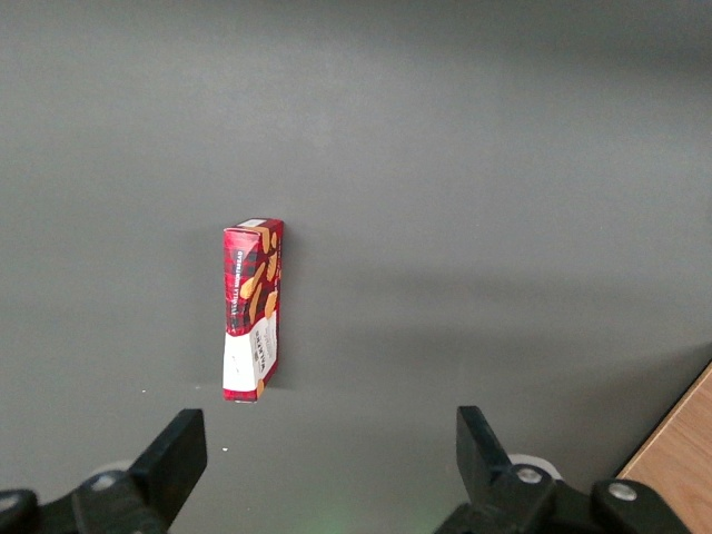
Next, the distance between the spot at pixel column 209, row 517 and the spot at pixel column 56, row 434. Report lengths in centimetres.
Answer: About 25.4 cm.
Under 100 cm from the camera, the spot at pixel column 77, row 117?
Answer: Yes.
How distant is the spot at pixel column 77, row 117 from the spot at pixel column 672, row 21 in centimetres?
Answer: About 68.3 cm.
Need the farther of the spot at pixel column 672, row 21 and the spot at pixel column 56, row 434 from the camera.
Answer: The spot at pixel column 56, row 434.
